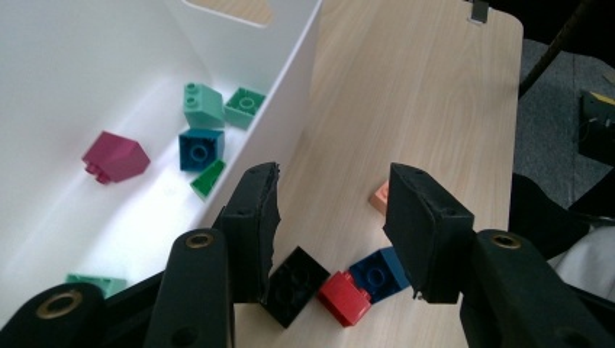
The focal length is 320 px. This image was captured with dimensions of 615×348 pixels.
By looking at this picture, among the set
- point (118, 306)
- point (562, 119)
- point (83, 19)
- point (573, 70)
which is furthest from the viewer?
point (573, 70)

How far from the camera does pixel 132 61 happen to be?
0.28m

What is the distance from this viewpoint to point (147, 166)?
275mm

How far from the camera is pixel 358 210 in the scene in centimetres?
27.5

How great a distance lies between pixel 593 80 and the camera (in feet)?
4.26

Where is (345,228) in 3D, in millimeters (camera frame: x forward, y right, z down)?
(266, 32, 46)

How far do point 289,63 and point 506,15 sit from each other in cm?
42.8

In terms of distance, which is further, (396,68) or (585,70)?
(585,70)

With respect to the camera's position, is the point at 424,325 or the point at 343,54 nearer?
the point at 424,325

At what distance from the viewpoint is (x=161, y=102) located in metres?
0.31

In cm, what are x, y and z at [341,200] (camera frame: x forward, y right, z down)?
(27.8, 3.0, 2.3)

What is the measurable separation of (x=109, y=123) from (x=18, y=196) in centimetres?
8.9

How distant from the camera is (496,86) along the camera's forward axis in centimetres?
36.0

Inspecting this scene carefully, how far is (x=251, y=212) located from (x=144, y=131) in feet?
0.86

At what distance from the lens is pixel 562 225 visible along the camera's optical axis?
1.134 ft

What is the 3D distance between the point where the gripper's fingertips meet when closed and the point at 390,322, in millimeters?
167

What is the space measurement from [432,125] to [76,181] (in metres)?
0.34

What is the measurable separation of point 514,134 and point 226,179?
0.33 meters

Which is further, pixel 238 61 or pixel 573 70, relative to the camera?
pixel 573 70

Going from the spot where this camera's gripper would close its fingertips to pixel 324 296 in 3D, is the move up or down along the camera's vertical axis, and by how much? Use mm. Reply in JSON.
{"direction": "down", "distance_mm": 76}

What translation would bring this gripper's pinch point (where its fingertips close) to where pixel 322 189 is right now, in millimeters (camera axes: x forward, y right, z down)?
(169, 4, 6)

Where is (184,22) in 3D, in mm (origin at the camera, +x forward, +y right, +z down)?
(273, -107, -132)

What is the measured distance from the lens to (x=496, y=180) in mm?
300

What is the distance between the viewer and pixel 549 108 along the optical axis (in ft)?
3.95

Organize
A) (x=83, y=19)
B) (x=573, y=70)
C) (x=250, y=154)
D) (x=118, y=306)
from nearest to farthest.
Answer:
1. (x=118, y=306)
2. (x=250, y=154)
3. (x=83, y=19)
4. (x=573, y=70)

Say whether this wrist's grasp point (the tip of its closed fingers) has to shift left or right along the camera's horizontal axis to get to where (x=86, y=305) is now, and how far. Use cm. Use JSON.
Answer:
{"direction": "left", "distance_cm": 5.0}

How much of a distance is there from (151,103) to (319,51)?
0.19m
